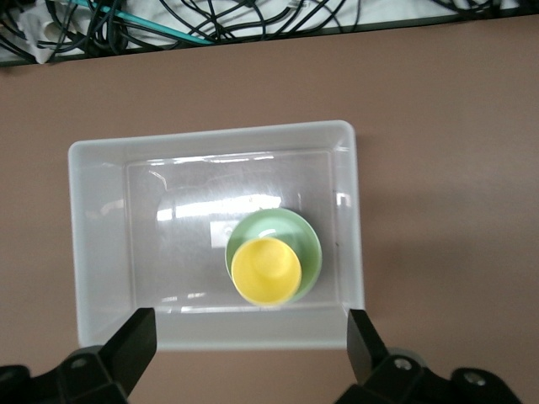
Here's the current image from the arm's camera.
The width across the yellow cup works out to 3.0 inches.
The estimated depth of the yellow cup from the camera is 14.3 inches.
